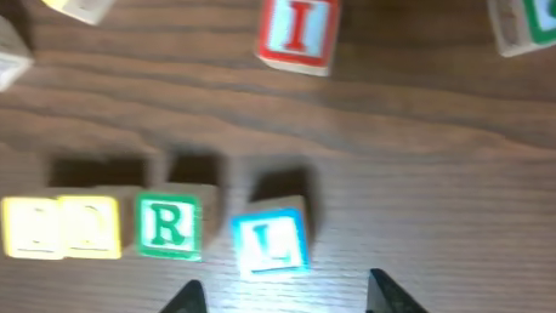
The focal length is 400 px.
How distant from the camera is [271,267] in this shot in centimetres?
17.2

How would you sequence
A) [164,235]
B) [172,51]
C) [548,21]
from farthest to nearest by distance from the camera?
[172,51], [164,235], [548,21]

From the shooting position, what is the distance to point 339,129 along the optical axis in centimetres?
19.3

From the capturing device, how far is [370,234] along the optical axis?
0.641 ft

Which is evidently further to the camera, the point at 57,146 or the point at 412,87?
the point at 57,146

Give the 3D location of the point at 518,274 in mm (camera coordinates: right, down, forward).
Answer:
(115, 57, 187)

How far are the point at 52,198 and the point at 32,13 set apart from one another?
0.337ft

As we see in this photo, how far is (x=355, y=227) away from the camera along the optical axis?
7.72 inches

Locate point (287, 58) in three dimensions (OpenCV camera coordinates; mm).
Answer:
(4, -40, 164)

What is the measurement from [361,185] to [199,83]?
0.096m

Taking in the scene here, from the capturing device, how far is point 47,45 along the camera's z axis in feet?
0.694

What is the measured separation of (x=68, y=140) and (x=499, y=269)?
232 mm

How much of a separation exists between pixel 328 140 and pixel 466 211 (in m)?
0.074

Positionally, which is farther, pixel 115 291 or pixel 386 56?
pixel 115 291

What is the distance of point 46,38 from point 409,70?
7.47 inches

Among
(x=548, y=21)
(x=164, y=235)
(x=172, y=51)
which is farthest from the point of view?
(x=172, y=51)

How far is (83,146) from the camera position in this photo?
214 millimetres

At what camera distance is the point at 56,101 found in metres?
0.214

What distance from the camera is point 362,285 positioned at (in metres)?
0.198

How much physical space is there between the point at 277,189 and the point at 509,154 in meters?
0.111

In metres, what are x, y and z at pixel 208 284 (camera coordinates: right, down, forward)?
(-0.038, 0.069, 0.211)

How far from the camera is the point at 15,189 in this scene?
222mm
